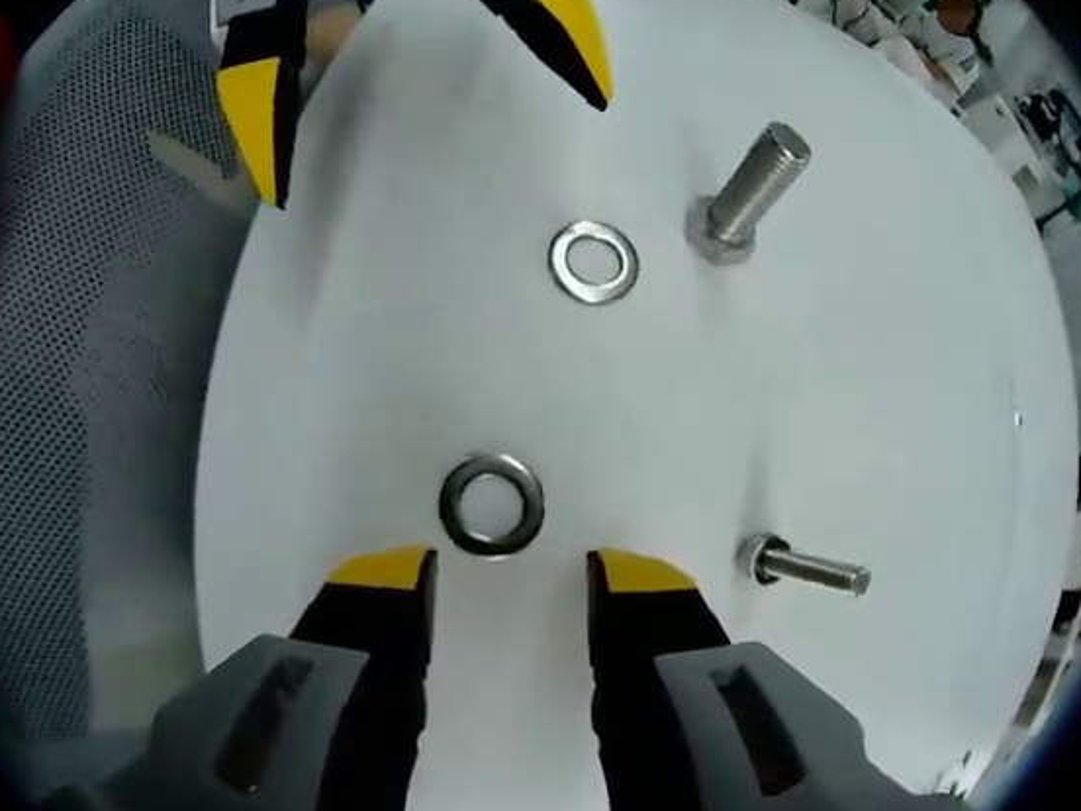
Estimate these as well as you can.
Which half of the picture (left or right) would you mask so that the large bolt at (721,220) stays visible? left
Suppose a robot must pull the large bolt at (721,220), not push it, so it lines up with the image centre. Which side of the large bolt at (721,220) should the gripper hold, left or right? left
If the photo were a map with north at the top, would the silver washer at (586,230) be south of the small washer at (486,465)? no
